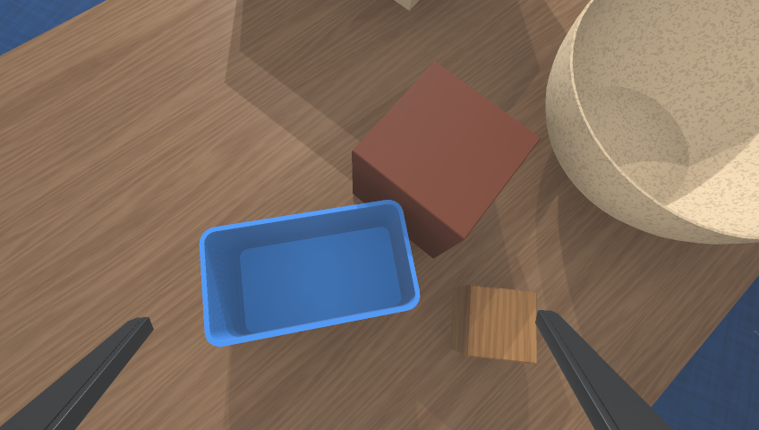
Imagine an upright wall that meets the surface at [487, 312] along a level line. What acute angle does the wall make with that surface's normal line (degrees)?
0

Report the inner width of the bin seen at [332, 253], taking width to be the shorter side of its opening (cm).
3.8

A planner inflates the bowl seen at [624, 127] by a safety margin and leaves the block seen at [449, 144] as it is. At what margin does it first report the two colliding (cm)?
1.4

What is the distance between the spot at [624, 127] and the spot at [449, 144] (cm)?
12.1

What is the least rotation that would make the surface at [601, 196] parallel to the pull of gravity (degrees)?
15

